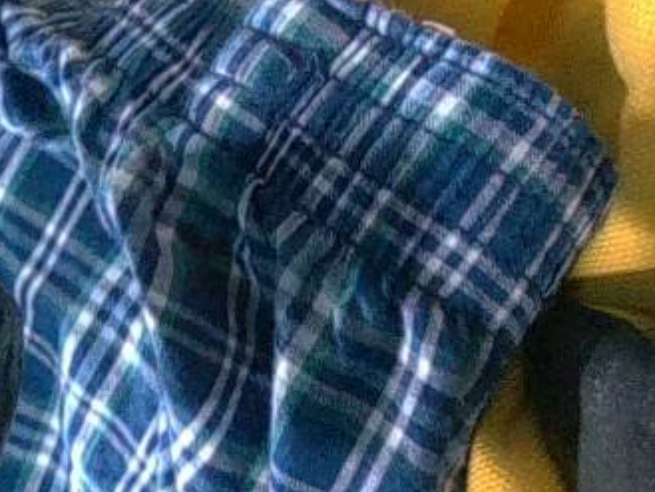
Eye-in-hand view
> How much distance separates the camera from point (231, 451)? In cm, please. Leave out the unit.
10.1
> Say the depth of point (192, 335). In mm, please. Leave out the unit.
101
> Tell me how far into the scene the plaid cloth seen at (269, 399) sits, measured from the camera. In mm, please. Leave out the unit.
102
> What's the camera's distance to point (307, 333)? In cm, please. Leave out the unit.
9.9
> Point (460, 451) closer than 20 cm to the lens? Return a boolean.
True
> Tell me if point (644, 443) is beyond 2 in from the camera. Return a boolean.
True
